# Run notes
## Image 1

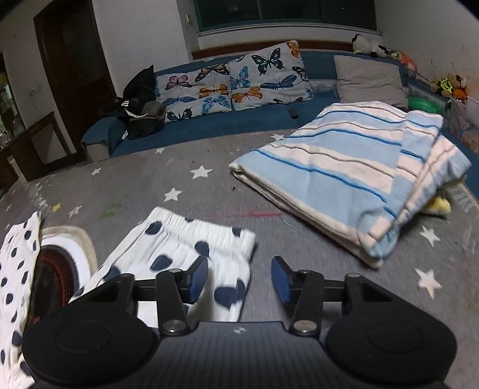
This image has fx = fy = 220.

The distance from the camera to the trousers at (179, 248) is 197 mm.
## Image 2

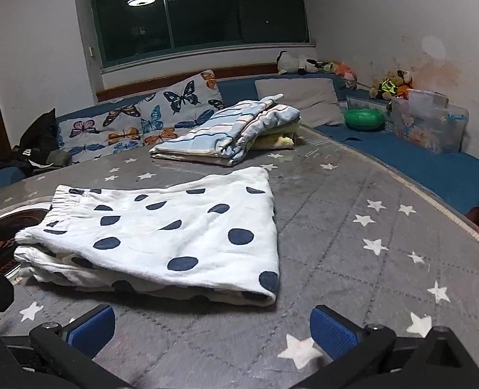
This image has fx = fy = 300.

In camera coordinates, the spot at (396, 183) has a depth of 377 mm.
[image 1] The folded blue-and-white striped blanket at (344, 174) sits 184 mm from the camera.
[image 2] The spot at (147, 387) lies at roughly 147 mm from the camera.
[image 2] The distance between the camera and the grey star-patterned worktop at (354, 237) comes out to 273 mm.
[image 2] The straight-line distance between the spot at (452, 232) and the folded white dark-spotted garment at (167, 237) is 285 mm.
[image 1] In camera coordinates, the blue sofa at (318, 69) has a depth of 1434 mm.
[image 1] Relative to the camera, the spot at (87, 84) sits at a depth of 1690 mm.
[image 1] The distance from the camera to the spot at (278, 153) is 256 mm.
